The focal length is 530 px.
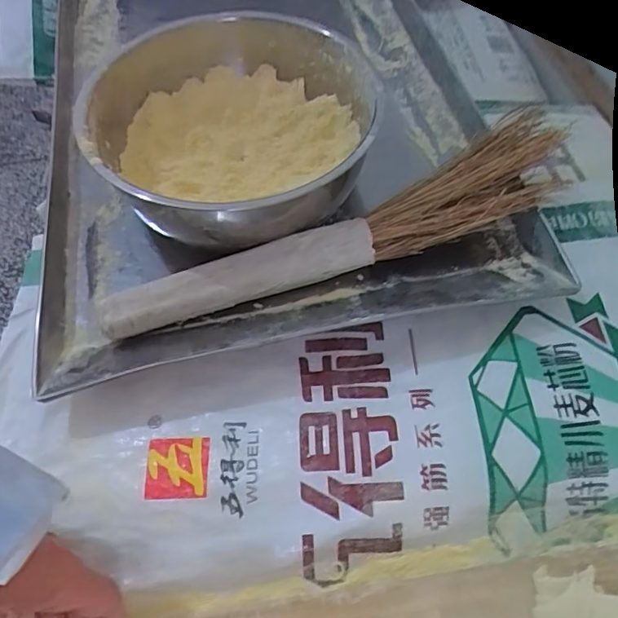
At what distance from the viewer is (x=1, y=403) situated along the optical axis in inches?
16.12

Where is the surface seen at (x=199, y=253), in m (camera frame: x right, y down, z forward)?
(-0.100, -0.051, 0.482)

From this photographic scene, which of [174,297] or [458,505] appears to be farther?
[174,297]

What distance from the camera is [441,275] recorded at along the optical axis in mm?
444

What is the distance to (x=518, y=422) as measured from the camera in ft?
1.24

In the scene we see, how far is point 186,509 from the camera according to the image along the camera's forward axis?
367mm

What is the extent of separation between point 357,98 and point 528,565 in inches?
15.82

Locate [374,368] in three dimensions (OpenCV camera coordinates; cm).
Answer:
(5.2, 4.6, 41.6)

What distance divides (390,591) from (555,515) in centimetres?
12.8

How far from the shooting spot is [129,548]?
1.196 feet

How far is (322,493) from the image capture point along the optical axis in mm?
366

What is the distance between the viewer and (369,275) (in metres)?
0.45

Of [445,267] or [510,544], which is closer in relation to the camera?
[510,544]

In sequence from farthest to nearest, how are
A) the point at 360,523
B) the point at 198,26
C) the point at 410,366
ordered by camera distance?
the point at 198,26, the point at 410,366, the point at 360,523

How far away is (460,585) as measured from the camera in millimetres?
337

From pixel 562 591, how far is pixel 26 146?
2.22 m

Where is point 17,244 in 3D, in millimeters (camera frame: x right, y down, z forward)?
(-972, -216, 1768)

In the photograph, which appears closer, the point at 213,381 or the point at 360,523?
the point at 360,523

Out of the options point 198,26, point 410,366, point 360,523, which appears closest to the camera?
point 360,523

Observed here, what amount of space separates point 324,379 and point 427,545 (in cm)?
13.7

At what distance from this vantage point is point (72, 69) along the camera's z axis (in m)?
0.64

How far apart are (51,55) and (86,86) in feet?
0.75

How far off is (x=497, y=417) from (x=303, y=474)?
0.14m
